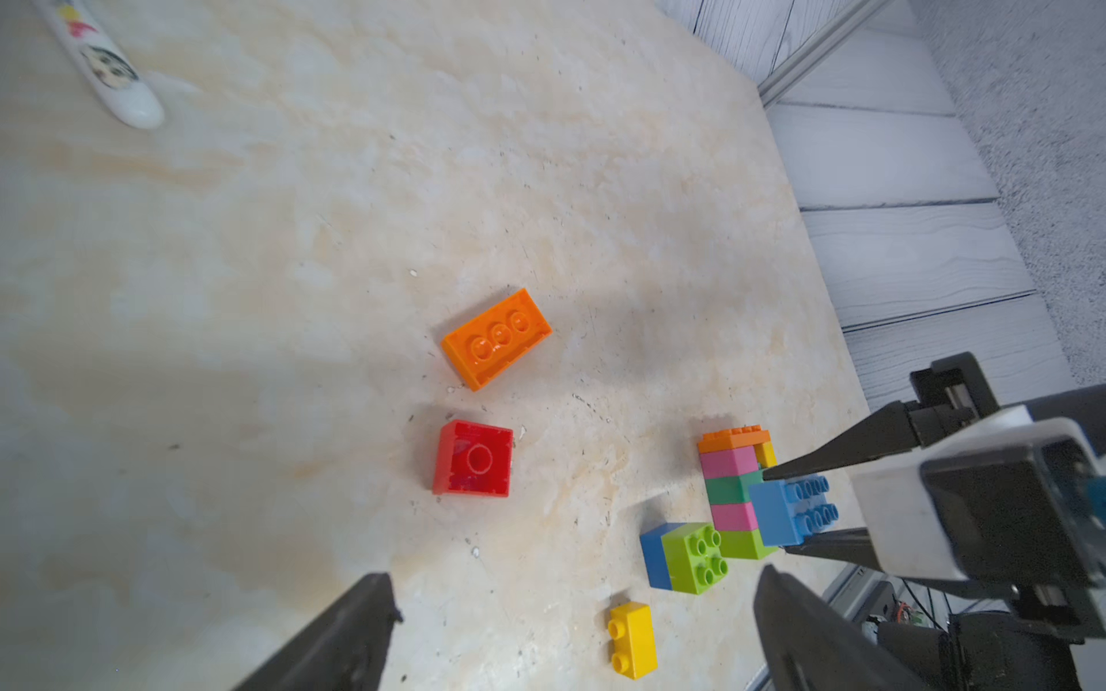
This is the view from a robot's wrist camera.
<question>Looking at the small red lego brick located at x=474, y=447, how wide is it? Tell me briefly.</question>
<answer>Just about 34 millimeters.</answer>
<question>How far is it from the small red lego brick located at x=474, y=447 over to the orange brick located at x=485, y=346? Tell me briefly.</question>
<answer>approx 55 millimeters</answer>
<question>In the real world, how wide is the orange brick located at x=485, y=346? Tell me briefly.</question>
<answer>Around 31 millimeters across.</answer>
